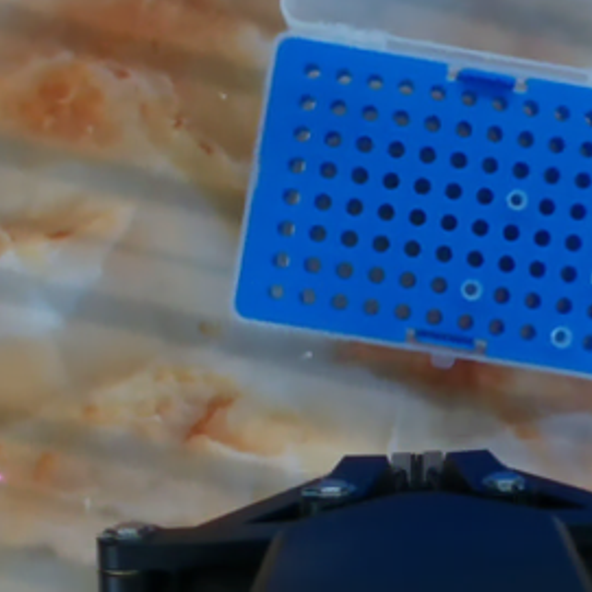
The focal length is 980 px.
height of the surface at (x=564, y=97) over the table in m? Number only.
0.031
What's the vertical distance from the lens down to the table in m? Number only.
0.312
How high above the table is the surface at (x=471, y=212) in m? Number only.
0.033
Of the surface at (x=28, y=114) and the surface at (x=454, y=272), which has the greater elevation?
surface at (x=454, y=272)
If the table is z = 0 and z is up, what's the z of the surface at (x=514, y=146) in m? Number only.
0.032
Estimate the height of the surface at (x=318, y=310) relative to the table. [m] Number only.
0.034
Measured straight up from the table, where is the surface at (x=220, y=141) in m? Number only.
0.000
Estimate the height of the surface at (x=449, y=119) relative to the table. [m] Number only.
0.032
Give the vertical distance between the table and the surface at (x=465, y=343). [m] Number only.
0.039
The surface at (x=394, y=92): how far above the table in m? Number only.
0.032
